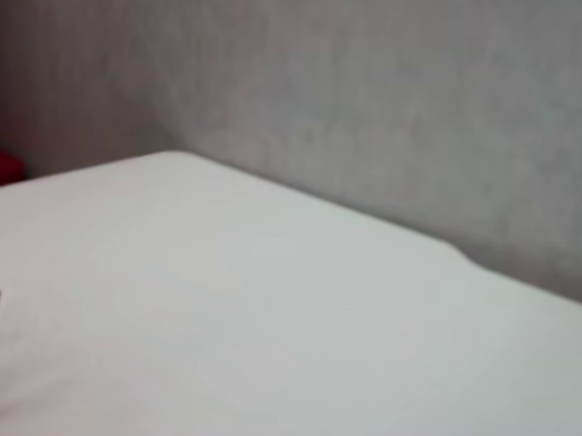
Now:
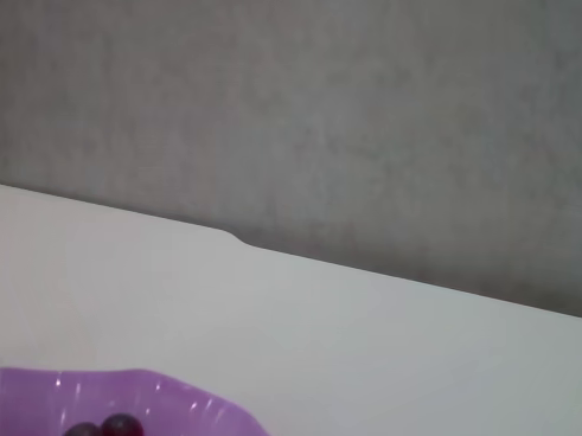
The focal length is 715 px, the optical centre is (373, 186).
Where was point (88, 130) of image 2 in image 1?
[309, 119]
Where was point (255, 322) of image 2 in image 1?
[513, 388]
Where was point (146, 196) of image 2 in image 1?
[363, 193]
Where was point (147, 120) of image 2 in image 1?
[373, 116]
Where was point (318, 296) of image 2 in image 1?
[575, 355]
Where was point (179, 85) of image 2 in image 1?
[413, 84]
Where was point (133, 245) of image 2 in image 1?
[359, 257]
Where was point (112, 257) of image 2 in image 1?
[340, 271]
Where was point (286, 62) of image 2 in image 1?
[544, 70]
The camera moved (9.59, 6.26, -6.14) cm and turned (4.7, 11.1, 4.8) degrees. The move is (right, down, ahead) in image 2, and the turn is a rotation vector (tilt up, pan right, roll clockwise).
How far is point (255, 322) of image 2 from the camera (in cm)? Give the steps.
Match in image 1: (513, 388)
Lens distortion: small
Without the rotation = (513, 388) rotated by (-4.7, -11.1, -4.8) degrees = (393, 441)
Shift in x = 393 - 255 = 138 px
Pixels from centre = 393 - 373 = 20 px
Depth = (focal length × move right - pixels from centre × move ahead) / shift = (715 × 9.59 - 20 × (-6.14)) / 138 = (6856.85 - (-122.8)) / 138 = 6979.65 / 138 = 50.6 cm
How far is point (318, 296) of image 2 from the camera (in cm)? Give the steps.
Match in image 1: (575, 355)
Lens distortion: small
Without the rotation = (575, 355) rotated by (-4.7, -11.1, -4.8) degrees = (450, 399)
Shift in x = 450 - 318 = 132 px
Pixels from centre = 450 - 373 = 77 px
Depth = (focal length × move right - pixels from centre × move ahead) / shift = (715 × 9.59 - 77 × (-6.14)) / 132 = (6856.85 - (-472.78)) / 132 = 7329.63 / 132 = 55.5 cm
